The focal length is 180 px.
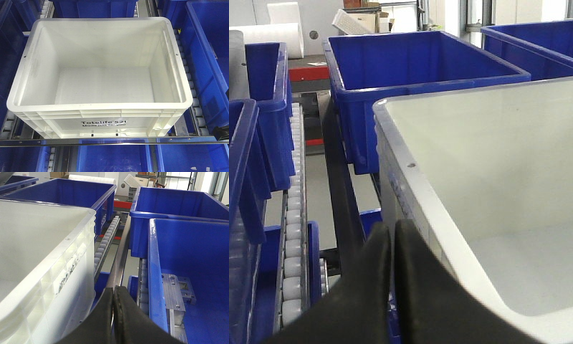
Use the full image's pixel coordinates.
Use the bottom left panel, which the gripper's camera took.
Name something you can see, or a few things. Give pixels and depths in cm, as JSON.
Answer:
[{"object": "blue bin", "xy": [157, 279], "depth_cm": 27.7}, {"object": "metal bracket", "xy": [177, 294], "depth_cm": 42.0}]

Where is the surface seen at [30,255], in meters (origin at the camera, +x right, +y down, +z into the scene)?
(-0.203, 0.007, 0.432)

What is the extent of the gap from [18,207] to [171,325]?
399 millimetres

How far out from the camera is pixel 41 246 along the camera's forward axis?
41.6 cm

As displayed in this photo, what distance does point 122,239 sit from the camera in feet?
2.32

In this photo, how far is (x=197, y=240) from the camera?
1.772 ft

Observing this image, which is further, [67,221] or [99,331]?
[67,221]

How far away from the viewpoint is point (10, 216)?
15.37 inches

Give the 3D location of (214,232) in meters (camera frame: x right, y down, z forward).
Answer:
(0.292, -0.057, 0.520)

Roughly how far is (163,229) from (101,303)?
483 millimetres

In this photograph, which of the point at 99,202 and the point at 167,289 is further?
the point at 99,202

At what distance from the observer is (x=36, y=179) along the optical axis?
3.311 feet

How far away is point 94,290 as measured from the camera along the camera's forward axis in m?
0.45

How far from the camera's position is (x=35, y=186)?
0.80 m

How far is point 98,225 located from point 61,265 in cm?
55.9

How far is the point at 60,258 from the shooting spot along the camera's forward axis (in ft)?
0.72

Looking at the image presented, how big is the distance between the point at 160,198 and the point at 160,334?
967 millimetres

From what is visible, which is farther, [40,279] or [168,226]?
[168,226]
